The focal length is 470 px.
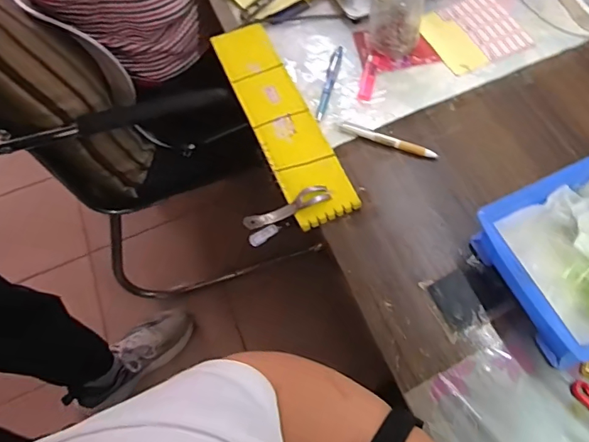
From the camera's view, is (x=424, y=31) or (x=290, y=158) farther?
(x=424, y=31)

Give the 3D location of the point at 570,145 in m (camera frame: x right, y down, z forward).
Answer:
(0.366, -0.101, 0.561)

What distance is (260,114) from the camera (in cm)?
64.6

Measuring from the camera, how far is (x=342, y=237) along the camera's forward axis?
1.841ft

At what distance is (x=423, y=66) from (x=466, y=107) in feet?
0.326

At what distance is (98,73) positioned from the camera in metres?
0.876

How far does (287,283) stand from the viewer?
1.299 meters

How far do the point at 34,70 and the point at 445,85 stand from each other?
60.1cm

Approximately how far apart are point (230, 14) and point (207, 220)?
2.580ft

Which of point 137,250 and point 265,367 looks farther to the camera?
point 137,250

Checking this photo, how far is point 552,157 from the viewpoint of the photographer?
22.02 inches

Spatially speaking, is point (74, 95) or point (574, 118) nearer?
point (574, 118)

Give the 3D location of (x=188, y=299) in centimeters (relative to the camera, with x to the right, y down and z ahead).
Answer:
(-26.2, 20.0, 128.2)

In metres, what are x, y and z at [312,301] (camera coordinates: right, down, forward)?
(0.058, 0.219, 1.291)

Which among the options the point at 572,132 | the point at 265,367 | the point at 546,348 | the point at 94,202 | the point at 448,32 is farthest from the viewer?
the point at 94,202

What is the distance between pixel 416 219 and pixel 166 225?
1027 millimetres

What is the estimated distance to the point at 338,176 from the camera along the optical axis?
588 mm

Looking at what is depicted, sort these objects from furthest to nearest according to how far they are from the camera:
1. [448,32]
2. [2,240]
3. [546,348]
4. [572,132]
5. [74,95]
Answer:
[2,240], [74,95], [448,32], [572,132], [546,348]

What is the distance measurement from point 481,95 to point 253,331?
0.886 m

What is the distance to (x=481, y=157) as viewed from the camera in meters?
0.580

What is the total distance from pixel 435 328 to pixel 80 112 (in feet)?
2.204

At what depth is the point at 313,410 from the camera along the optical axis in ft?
1.100
